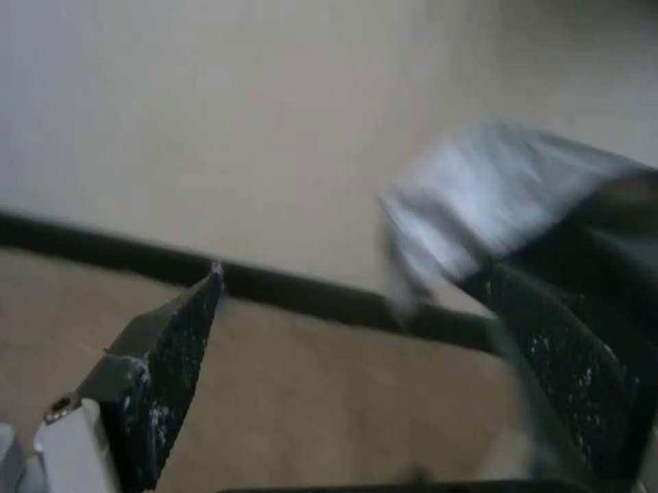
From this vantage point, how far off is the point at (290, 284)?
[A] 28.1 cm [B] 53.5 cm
[B]
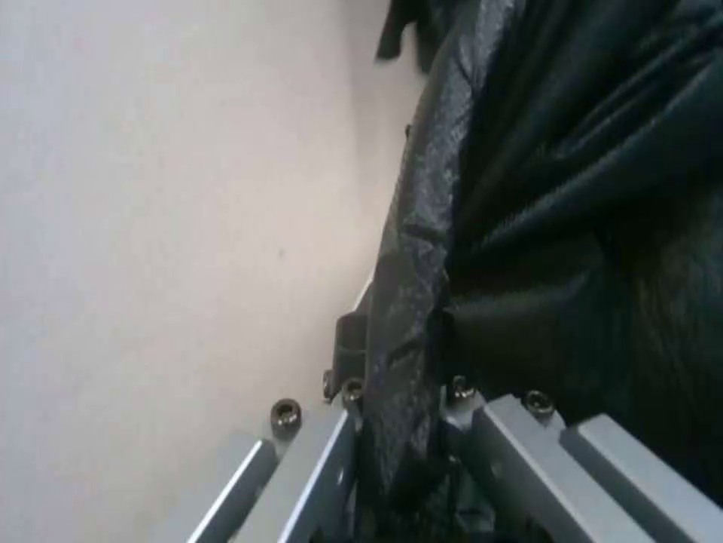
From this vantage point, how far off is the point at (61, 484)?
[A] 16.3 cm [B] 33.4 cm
[B]
